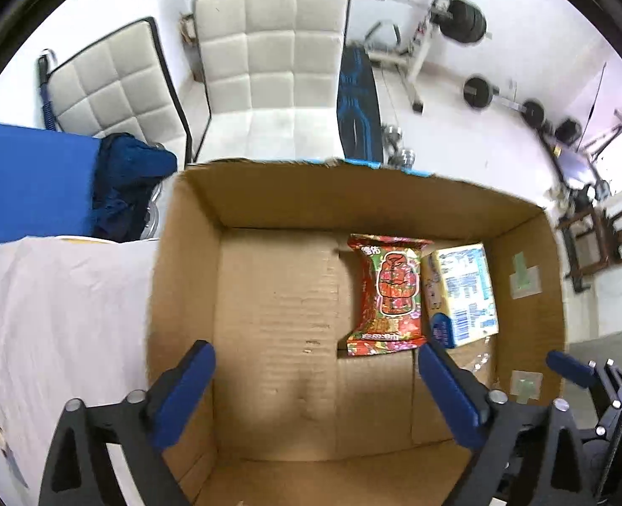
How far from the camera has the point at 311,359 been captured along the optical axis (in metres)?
0.225

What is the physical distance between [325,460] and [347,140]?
44.04 inches

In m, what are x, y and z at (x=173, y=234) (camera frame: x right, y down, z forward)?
(-0.091, -0.013, 0.154)

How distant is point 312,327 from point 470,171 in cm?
144.1

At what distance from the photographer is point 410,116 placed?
4.270 feet

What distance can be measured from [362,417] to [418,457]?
78 millimetres

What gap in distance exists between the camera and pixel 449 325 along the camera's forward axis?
0.202 m

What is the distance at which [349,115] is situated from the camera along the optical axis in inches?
41.88

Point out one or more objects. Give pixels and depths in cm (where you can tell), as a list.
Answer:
- box stand white padded chairs (267, 78): 60.2 cm
- white cloth (61, 310)
- pale yellow tissue pack (461, 295): 20.4 cm
- red snack bag (387, 295): 22.2 cm
- open cardboard box (187, 276): 17.6 cm

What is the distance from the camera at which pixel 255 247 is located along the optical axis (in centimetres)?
25.0

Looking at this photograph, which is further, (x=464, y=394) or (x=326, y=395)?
(x=326, y=395)

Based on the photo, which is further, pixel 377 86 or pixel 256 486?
pixel 377 86

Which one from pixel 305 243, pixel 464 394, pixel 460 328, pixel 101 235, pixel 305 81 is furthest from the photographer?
pixel 305 81

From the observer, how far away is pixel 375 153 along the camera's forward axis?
106.7cm

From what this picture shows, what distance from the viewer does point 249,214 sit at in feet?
0.729

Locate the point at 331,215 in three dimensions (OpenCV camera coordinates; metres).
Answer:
(0.018, -0.033, 0.225)

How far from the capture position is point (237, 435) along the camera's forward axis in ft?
0.638

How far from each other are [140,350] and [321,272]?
0.209 metres
